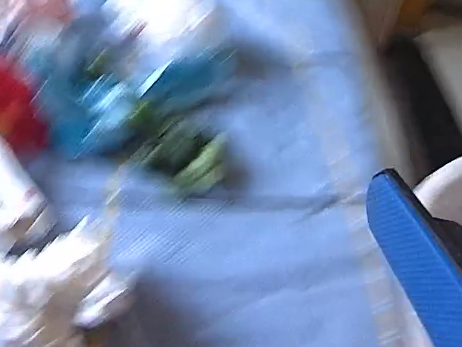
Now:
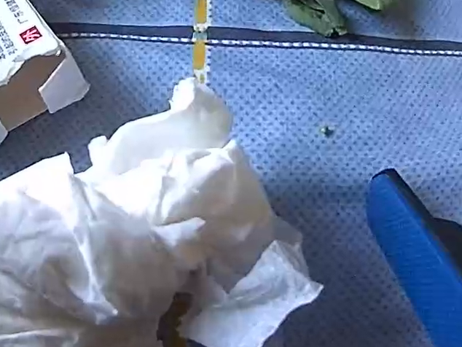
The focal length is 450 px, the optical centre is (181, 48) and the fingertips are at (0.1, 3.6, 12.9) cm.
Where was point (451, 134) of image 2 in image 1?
[251, 253]
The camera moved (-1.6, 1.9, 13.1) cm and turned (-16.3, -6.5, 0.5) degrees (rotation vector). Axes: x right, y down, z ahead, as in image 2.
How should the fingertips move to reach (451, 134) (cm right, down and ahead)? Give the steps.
Same point in image 1: (251, 253)
Lens distortion: too large to triangulate
Depth ≈ 12.3 cm
Right of the camera ≈ 8.6 cm
Down from the camera ≈ 2.8 cm
From the fingertips = (right, down, depth) - fingertips = (8.6, 2.8, 12.3) - (0.1, 3.6, 12.9) = (8.5, -0.8, -0.6) cm
If I closed now, would that point be between the fingertips? no
